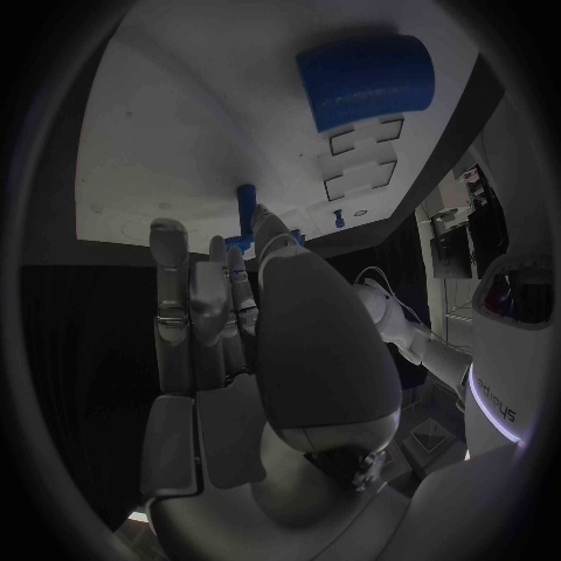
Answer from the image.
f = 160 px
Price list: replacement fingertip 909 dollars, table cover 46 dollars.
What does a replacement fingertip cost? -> A replacement fingertip costs 909 dollars.
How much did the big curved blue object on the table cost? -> Can't tell from the photo.
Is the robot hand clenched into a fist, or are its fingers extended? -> Fingers extended
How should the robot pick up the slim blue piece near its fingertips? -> Pinch it gently between the thumb and a fingertip so it doesn't tip over or slip.
Is the point at (x=352, y=237) or the point at (x=376, y=214) the nearer one? -> the point at (x=376, y=214)
Estimate the distance between the camera and the peg at (x=247, y=209). Give it in centimetres. -> approx. 11.8cm
